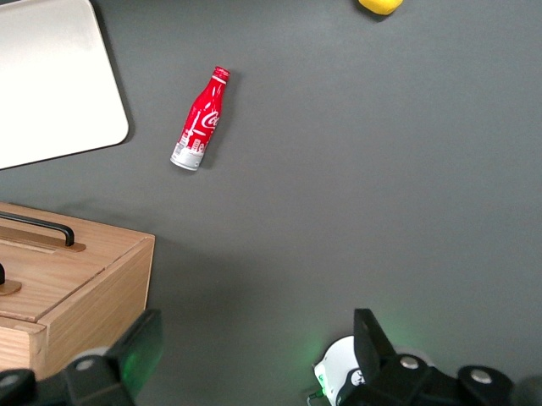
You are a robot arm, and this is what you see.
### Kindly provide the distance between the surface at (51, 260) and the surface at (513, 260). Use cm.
85.6 centimetres

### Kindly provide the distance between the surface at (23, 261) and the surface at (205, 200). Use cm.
30.6 centimetres

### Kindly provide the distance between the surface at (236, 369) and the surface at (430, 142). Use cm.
63.8 centimetres

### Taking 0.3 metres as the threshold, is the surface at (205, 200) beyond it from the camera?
yes

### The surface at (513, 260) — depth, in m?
0.674 metres

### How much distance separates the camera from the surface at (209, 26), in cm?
58.3 centimetres

